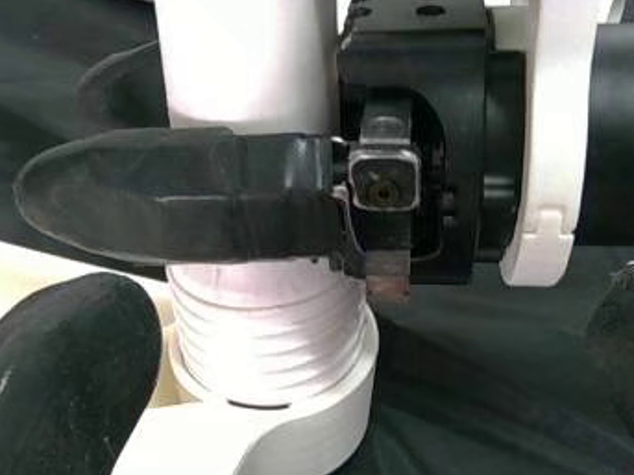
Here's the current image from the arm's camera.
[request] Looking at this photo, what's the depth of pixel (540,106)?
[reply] 12.9 cm
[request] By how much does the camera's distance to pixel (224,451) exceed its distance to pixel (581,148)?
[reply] 6.0 cm
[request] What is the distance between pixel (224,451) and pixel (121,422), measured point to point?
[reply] 10.7 cm
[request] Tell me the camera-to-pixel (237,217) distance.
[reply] 13.5 cm
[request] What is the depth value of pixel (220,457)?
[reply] 18.9 cm
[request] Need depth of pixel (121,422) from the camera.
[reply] 8.9 cm
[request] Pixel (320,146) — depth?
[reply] 13.5 cm
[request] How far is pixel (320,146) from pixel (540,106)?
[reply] 3.9 cm
